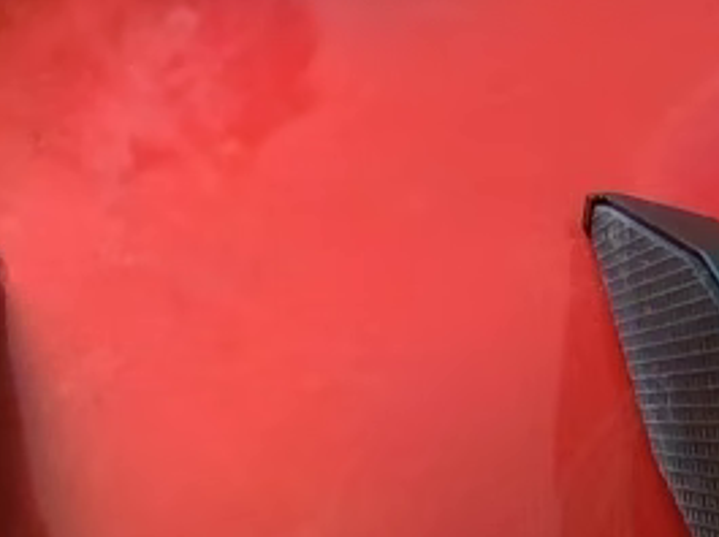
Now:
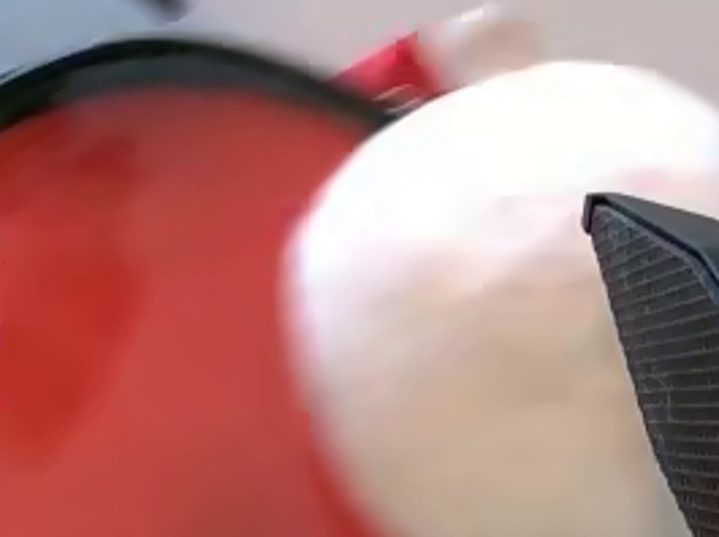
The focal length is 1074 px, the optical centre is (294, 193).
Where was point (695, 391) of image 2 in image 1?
on the gripper
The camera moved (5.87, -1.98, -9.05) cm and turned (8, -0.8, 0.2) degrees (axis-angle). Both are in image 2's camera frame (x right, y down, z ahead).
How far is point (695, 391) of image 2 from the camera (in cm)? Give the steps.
Same point in image 1: it moves with the camera, so can't triangulate
Depth ~ 10.6 cm
